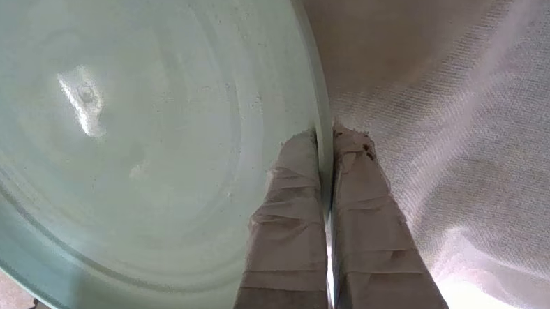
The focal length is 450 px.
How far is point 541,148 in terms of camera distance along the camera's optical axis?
0.122 meters

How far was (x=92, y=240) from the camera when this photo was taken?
207 millimetres

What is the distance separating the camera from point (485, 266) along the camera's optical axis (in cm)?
14.7

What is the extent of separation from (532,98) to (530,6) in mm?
23

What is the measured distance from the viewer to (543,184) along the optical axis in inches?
4.92

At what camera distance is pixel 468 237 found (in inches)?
5.64

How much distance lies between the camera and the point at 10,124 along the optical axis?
0.195m

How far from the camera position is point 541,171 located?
124 mm

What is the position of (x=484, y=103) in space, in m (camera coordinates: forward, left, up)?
(0.124, -0.058, 0.014)

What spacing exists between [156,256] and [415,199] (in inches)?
4.42

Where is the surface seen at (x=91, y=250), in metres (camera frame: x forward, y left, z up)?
(0.207, 0.084, -0.044)

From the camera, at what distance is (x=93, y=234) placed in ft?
0.677

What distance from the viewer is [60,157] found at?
19.6 centimetres

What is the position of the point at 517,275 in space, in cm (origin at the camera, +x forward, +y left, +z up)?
(14.4, -7.9, -4.0)
